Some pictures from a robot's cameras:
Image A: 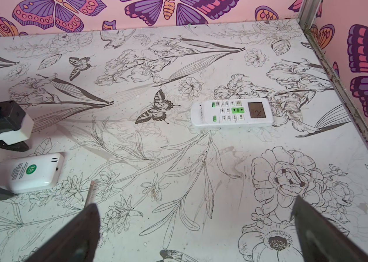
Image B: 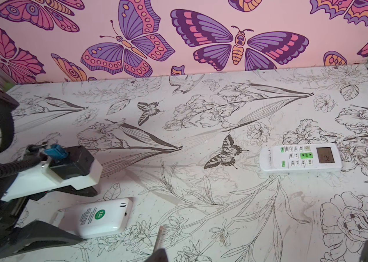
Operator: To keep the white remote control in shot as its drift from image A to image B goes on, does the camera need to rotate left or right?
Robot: right
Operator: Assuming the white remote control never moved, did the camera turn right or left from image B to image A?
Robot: right
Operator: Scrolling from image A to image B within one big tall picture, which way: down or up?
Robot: up
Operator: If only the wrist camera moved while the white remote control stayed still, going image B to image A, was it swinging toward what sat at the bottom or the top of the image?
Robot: the bottom
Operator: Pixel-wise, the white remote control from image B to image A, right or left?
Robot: left
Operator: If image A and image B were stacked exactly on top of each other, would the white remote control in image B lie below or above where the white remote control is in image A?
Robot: below
